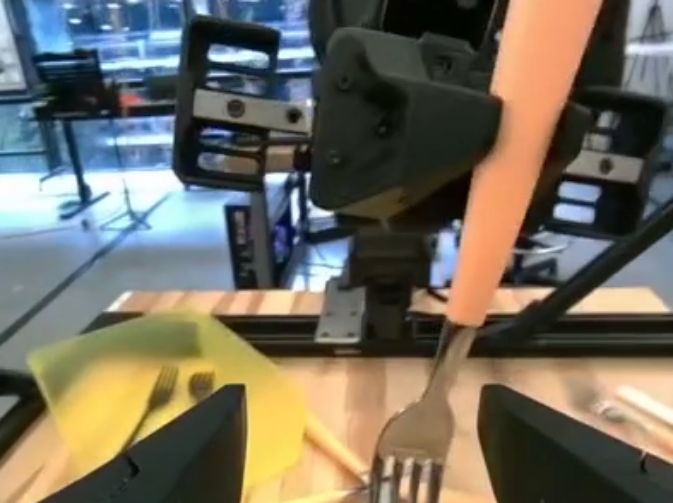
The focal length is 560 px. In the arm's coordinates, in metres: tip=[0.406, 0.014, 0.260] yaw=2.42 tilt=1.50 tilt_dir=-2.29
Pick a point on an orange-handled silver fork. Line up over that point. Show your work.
Orange-handled silver fork: pixel (548, 24)
Spot straight below the gripper: below the image
Error right in the image: about 0.045 m
Error up in the image: about 0.045 m
Image right, in the arm's axes = (cos(yaw), sin(yaw)) = (cos(2.42), sin(2.42)) = (-0.751, 0.661)
Image up, in the arm's axes = (-sin(yaw), cos(yaw)) = (-0.661, -0.751)
Move = error right * image right + error up * image up = 0.045 * (-0.751, 0.661) + 0.045 * (-0.661, -0.751) = (-0.064, -0.004) m
Target = tip + move = (0.406, 0.014) + (-0.064, -0.004) = (0.342, 0.010) m
Length of the move = sqrt((-0.064)^2 + (-0.004)^2) = 0.064 m
Lined up to begin with (within 0.02 m)? 0.064 >= 0.02, so no
